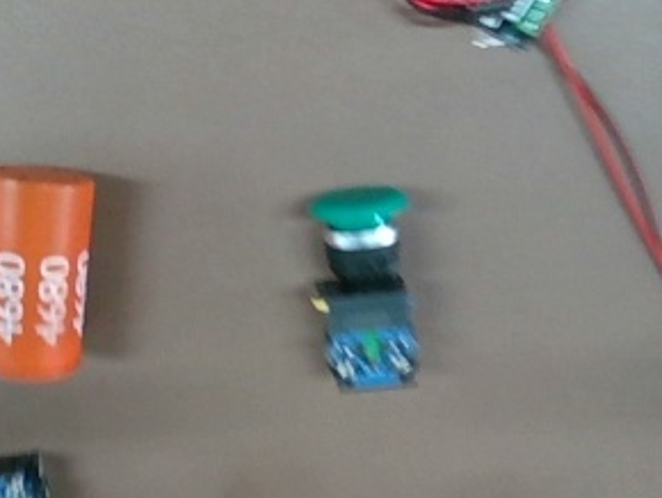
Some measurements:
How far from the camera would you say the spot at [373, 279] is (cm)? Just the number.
36.1
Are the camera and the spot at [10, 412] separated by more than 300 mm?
yep
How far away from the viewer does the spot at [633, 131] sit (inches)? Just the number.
14.7
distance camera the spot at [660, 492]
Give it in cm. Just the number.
40.3
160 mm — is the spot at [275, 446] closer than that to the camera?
nope
